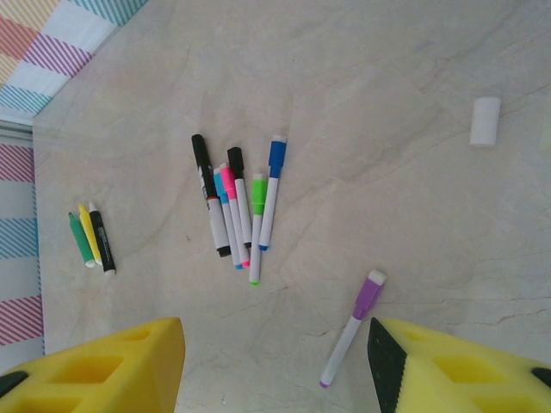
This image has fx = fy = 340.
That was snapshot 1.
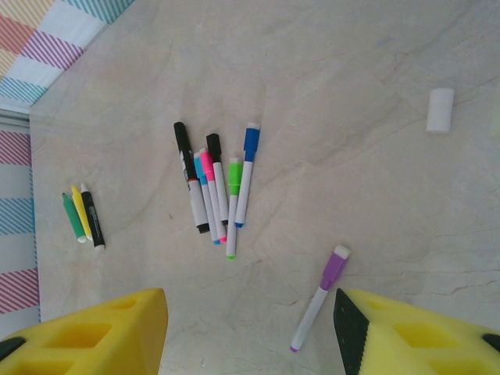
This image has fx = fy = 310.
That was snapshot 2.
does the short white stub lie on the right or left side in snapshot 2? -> right
